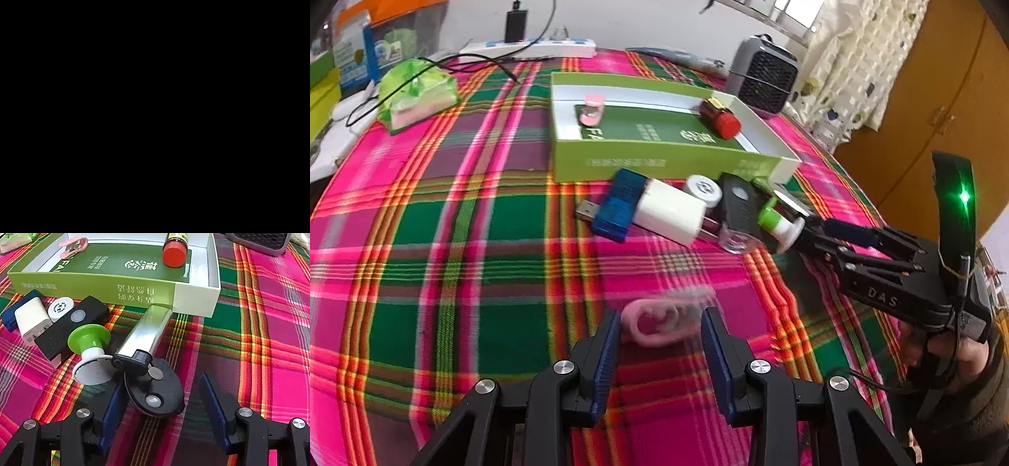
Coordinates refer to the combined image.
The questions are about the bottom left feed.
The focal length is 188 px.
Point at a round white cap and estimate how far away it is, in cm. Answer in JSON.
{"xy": [60, 308], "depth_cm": 14.9}
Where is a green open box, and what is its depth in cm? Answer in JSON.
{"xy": [90, 289], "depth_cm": 16.5}
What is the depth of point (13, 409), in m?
0.105
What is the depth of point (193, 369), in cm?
13.8
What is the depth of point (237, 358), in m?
0.144
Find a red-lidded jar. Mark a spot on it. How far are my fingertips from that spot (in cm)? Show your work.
Where the fingertips would meet: at (163, 381), depth ≈ 12.9 cm
Red-lidded jar: at (174, 248), depth ≈ 19.7 cm
Ahead = object depth − fingertip depth = 19.7 − 12.9 = 6.8 cm
Right of the fingertips ≈ 1.3 cm
Down from the fingertips ≈ -12.7 cm
Total distance = √(ahead² + right² + down²) = √(6.8² + 1.3² + (-12.7)²) = 14.5 cm
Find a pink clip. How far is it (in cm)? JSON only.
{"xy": [73, 246], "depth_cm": 22.9}
